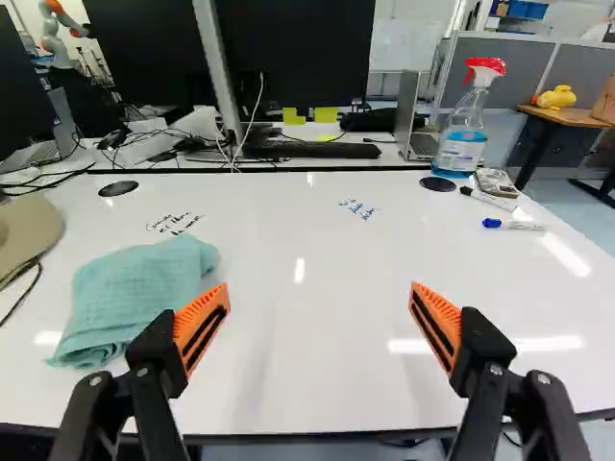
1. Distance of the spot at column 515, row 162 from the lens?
About 271.3 cm.
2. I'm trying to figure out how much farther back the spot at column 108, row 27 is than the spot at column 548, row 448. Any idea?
About 46.5 cm.
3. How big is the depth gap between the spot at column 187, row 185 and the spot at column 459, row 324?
About 45.7 cm.
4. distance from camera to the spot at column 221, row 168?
About 66.7 cm.
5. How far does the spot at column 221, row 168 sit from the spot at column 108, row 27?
About 42.3 cm.
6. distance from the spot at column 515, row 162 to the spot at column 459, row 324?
About 360.0 cm.
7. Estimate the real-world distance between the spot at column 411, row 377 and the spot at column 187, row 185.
About 61.6 cm.
